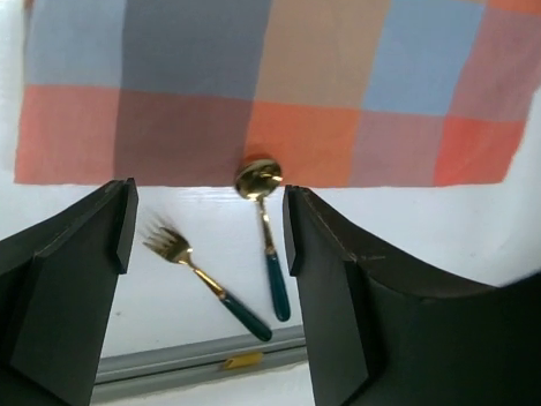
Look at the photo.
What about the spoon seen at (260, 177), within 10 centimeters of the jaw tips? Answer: No
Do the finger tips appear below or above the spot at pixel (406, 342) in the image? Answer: Above
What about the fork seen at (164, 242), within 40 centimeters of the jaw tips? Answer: Yes
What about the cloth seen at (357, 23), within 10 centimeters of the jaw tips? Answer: No
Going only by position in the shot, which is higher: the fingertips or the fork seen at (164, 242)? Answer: The fingertips
